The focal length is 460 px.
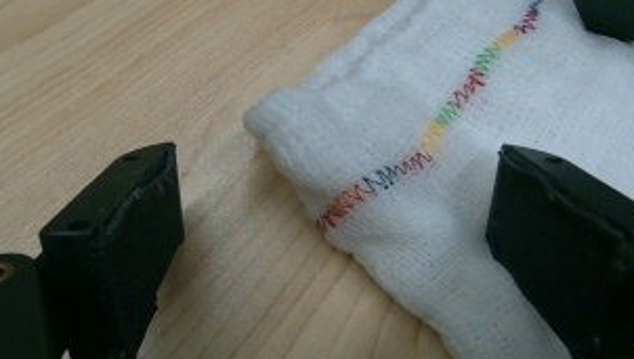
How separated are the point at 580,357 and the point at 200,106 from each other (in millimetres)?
96

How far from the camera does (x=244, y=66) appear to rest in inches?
4.87

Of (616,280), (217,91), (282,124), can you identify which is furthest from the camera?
(217,91)

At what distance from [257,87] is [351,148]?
0.141ft

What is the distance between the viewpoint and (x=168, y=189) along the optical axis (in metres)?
0.08

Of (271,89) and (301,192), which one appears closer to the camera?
(301,192)

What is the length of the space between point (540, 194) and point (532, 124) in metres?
0.03

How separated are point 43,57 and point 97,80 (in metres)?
0.02

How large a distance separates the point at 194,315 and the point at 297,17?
0.290 ft

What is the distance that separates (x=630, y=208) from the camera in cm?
6.9

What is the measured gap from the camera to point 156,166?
8.2 cm

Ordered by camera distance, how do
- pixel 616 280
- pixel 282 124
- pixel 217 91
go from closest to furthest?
1. pixel 616 280
2. pixel 282 124
3. pixel 217 91

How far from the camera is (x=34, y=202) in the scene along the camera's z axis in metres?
0.10

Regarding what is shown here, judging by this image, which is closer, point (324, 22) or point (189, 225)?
point (189, 225)

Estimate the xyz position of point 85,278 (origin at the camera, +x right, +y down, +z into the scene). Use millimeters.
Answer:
(-32, 14, 62)

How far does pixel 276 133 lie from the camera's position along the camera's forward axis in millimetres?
87

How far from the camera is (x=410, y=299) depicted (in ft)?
0.30

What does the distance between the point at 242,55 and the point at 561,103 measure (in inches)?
3.21

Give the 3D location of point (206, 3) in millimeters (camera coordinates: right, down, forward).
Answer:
(-32, -52, 133)

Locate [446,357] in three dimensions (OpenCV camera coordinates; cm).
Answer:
(2.7, 3.7, 9.5)

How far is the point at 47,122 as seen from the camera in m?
0.11

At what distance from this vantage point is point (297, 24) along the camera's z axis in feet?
0.43
